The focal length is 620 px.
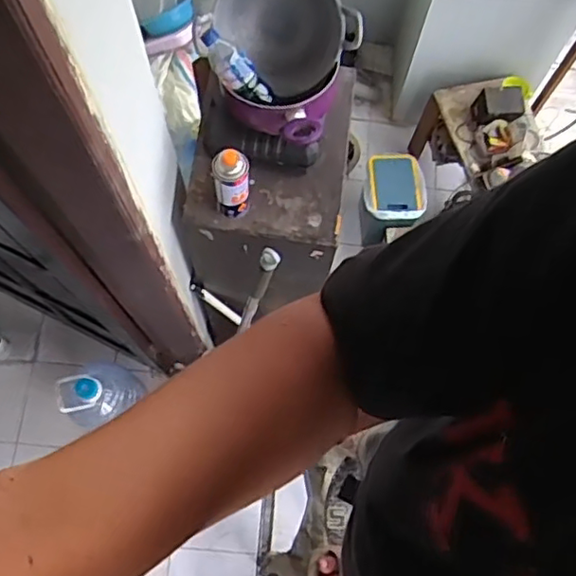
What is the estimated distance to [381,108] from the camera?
8.553 ft

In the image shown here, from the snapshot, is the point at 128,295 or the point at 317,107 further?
the point at 128,295

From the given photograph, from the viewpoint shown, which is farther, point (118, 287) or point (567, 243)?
point (118, 287)

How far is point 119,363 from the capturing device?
214.6 centimetres

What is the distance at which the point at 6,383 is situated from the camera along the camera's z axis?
220.4cm

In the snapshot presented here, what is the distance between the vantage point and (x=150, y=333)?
174.1 cm

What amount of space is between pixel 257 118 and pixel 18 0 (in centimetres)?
65.1

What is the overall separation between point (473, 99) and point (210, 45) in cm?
161.1

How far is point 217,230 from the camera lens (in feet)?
4.143

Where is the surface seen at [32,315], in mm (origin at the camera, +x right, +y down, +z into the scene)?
(-946, 100, 2285)

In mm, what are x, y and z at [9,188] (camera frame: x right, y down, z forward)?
(-395, -141, 872)

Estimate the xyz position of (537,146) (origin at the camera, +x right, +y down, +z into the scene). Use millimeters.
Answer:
(987, -560, 2438)

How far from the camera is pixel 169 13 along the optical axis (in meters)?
2.304

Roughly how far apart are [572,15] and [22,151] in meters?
2.268

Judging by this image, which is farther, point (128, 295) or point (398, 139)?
point (398, 139)

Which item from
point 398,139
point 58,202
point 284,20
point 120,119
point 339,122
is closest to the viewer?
point 58,202

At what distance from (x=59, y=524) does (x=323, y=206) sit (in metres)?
1.146

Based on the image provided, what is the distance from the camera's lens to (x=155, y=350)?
1900 mm

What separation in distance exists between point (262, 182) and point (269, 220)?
0.083 m

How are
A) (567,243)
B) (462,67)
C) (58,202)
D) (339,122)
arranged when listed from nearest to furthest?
(567,243), (58,202), (339,122), (462,67)

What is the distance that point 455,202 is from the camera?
8.437 ft

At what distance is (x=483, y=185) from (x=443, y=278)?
6.842ft

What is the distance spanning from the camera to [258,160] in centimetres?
124.4
